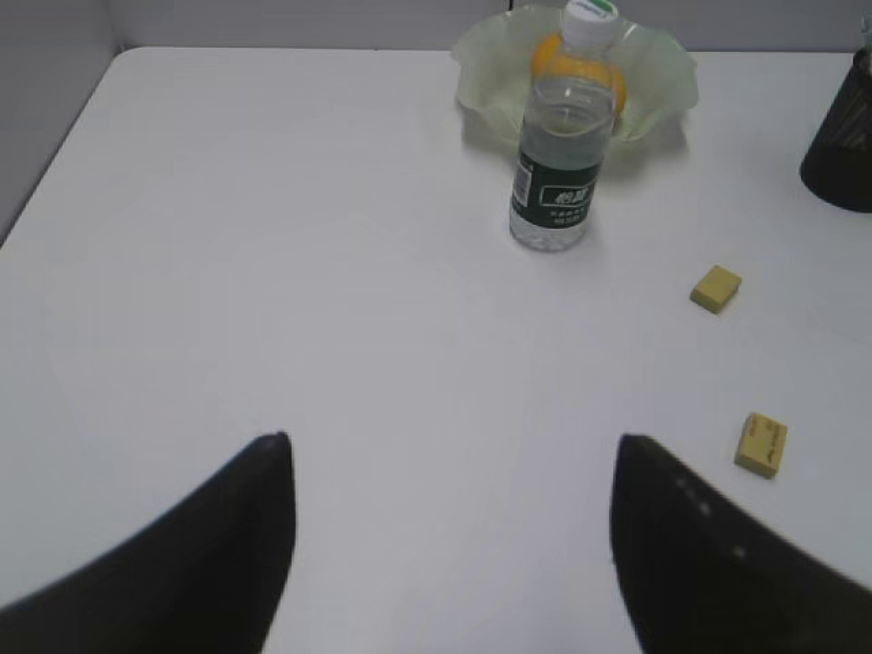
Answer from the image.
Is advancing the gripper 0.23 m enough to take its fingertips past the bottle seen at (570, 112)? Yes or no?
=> no
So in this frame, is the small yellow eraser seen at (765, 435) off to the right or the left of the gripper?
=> right
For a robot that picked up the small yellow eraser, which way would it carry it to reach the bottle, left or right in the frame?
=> left
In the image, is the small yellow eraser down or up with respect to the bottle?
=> down
